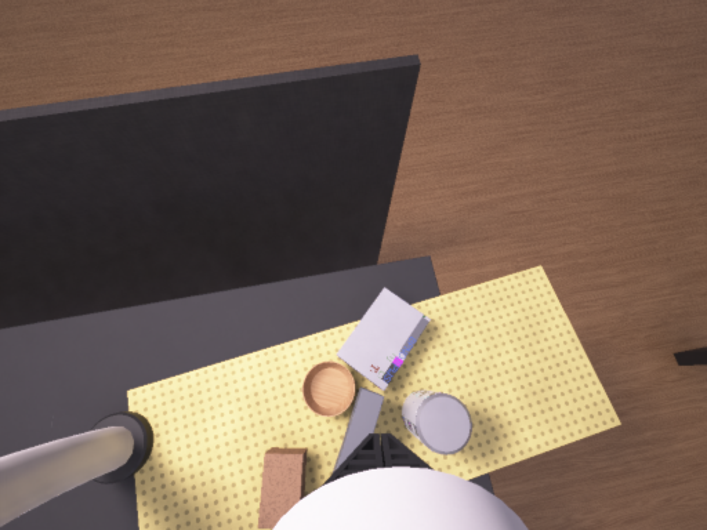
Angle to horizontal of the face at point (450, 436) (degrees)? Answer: 0
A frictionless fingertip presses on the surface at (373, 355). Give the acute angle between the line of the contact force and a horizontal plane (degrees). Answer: 90
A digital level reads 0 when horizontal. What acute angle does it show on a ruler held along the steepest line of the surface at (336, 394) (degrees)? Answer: 1
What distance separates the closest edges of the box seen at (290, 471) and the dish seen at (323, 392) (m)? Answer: 0.050
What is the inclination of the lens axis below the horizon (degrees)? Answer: 71
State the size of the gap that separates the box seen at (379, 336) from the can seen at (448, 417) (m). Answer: 0.037
